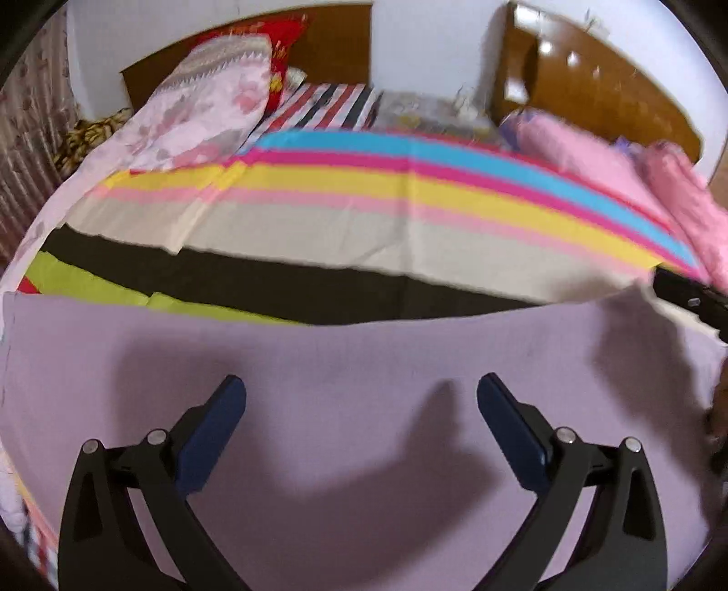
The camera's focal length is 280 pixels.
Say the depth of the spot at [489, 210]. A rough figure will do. 8 inches
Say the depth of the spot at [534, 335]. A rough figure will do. 5 inches
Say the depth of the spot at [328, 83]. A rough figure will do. 41 inches
